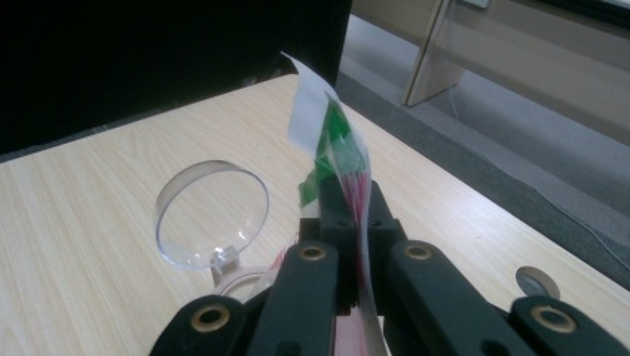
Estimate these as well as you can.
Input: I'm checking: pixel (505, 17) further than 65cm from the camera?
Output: yes
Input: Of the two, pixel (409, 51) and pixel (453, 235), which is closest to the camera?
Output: pixel (453, 235)
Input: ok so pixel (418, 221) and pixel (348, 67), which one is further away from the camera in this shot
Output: pixel (348, 67)
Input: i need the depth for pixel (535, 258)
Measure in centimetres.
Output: 40.2cm
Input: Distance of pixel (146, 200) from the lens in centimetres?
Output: 39.7cm
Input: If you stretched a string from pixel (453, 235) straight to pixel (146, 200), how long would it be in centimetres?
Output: 39.0cm
